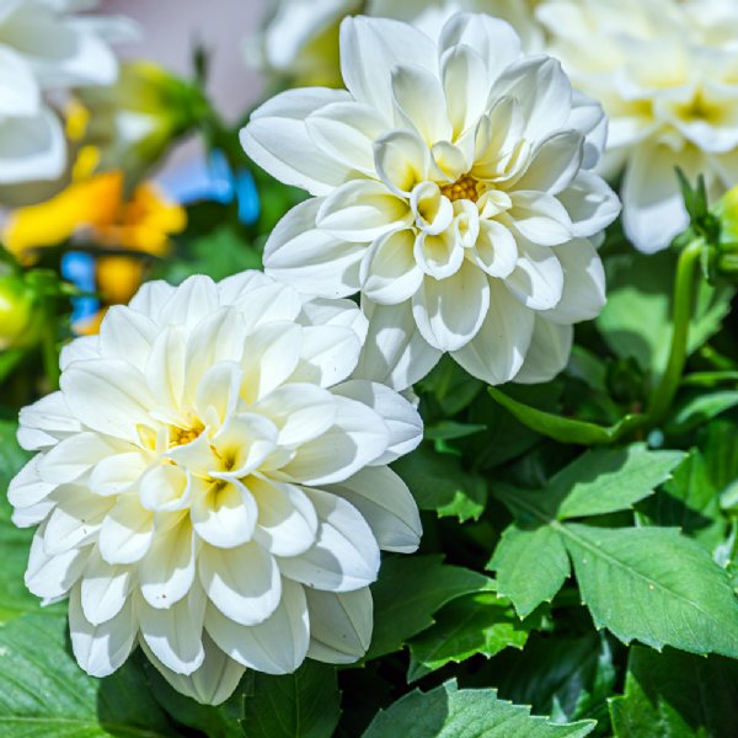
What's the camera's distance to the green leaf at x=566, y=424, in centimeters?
Around 41.2 centimeters.
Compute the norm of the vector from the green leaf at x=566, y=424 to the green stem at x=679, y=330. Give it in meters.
My estimate is 0.045 meters.
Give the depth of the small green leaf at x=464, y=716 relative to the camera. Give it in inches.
I'd estimate 14.8 inches.
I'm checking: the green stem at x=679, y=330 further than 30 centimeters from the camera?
Yes
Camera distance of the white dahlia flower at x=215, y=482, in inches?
Its depth is about 14.3 inches.
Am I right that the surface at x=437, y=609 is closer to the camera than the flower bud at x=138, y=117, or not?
Yes
